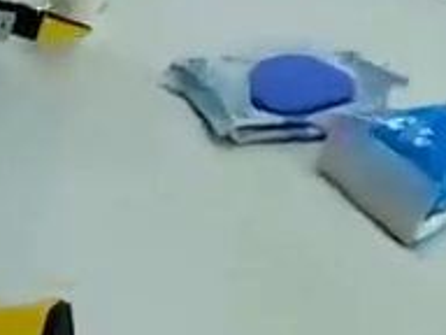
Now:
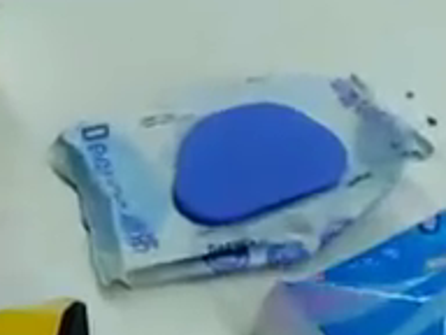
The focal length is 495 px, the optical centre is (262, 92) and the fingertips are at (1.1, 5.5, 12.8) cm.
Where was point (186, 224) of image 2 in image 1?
[267, 109]
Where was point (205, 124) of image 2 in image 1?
[263, 63]
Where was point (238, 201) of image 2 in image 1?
[296, 101]
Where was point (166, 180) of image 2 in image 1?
[245, 90]
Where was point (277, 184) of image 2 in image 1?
[319, 95]
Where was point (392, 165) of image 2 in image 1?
[385, 88]
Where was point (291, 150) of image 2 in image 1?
[321, 79]
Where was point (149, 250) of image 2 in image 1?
[247, 118]
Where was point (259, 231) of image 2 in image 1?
[311, 118]
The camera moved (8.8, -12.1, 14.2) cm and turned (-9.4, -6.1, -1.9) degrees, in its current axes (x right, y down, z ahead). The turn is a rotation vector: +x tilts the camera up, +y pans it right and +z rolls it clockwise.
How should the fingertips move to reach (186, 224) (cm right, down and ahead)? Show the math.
Match in image 1: (267, 109)
Lens distortion: small
Without the rotation = (267, 109) rotated by (9.4, 6.1, 1.9) degrees = (321, 28)
Parallax in y = 28 - 224 = -196 px
Pixels from centre = 28 - 92 = -64 px
Depth = (focal length * move down - pixels from centre * move ahead) / parallax = (495 * (-12.1) - (-64) * 14.2) / (-196) = (-5989.5 - (-908.8)) / (-196) = -5080.7 / (-196) = 25.9 cm
Right of the camera ≈ -4.1 cm
Down from the camera ≈ 7.1 cm
From the fingertips = (right, down, depth) - fingertips = (-4.1, 7.1, 25.9) - (1.1, 5.5, 12.8) = (-5.2, 1.6, 13.1) cm
Would closing now pinch that exact spot? no
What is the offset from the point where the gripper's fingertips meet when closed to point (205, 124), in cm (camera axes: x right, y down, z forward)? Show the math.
Match in image 1: (263, 63)
Lens distortion: small
Without the rotation = (263, 63) rotated by (9.4, 6.1, 1.9) degrees = (319, -20)
Parallax in y = -20 - 124 = -144 px
Pixels from centre = -20 - 92 = -112 px
Depth = (focal length * move down - pixels from centre * move ahead) / parallax = (495 * (-12.1) - (-112) * 14.2) / (-144) = (-5989.5 - (-1590.4)) / (-144) = -4399.1 / (-144) = 30.5 cm
Right of the camera = (x - centre x) * depth / focal length = (205 - 262) * 30.5 / 495 = -3.5 cm
Down from the camera = (y - centre y) * depth / focal length = (124 - 92) * 30.5 / 495 = 2.0 cm
From the fingertips = (right, down, depth) - fingertips = (-3.5, 2.0, 30.5) - (1.1, 5.5, 12.8) = (-4.6, -3.5, 17.7) cm
Would closing now pinch that exact spot? no
